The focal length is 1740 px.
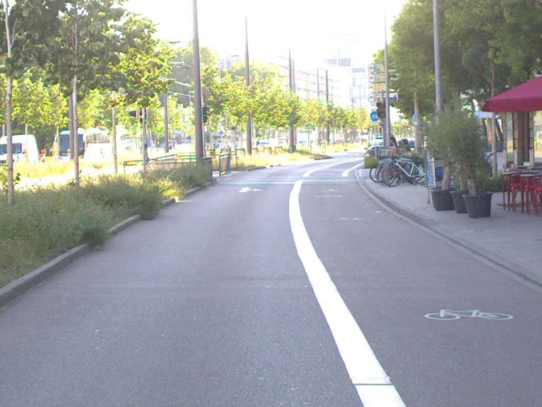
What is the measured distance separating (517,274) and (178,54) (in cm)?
3565

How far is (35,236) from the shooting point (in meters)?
24.1

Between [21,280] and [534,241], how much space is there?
10.5m

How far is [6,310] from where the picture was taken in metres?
16.0

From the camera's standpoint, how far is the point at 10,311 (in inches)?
632

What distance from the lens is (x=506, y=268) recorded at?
22.7 m

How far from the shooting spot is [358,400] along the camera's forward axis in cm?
1114

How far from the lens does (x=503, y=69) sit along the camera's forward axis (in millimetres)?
44917

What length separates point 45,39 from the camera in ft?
86.4

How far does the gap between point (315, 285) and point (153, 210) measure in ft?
51.0

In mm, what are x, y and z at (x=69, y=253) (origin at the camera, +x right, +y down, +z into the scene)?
(-2755, 680, 23870)

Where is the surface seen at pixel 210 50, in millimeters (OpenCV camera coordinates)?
(-2435, -6113, 70084)

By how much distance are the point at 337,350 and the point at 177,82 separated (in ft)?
143

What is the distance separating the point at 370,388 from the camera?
38.0 feet

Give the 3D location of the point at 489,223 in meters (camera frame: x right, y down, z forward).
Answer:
(4.02, 0.37, 32.09)

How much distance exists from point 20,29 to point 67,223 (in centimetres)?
490

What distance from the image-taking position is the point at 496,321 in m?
16.0

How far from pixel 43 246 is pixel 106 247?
258cm
